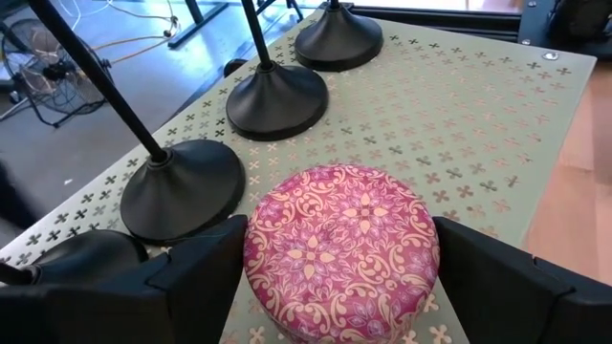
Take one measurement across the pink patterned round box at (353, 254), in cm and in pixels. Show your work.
Physical size ≈ 5.6 cm
Endpoints: (244, 254), (438, 254)
Size in pixels = 438 − 244 = 194 px
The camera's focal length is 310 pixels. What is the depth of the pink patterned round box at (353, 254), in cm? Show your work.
Depth = focal length × physical size / size in pixels = 310 × 5.6 / 194 = 8.9 cm
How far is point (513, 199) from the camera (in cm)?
14.0
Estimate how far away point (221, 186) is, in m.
0.159
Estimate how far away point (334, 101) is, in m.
0.205
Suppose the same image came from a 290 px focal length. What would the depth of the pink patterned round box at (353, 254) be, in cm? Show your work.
Depth = focal length × physical size / size in pixels = 290 × 5.6 / 194 = 8.4 cm
